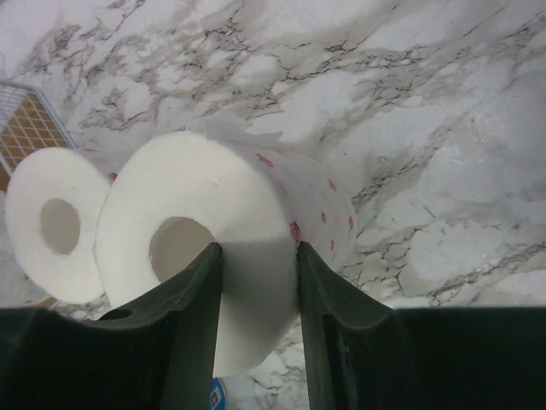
The point at (378, 105) is how far from the camera?
roughly 252 millimetres
Tell which is farther away: the point at (486, 207) or the point at (312, 293).
the point at (486, 207)
What's the range from the camera to the point at (293, 356)?
roughly 302 millimetres
Which object has the greater depth, the point at (333, 140) or the point at (165, 57)?
the point at (165, 57)
Quick check: how far is the point at (55, 14) from the point at (333, 140)?
roughly 332 millimetres
What's the camera depth reading for the point at (55, 14)?
roughly 353 millimetres
Find the distance between the point at (312, 293) and the point at (293, 356).
roughly 237 millimetres
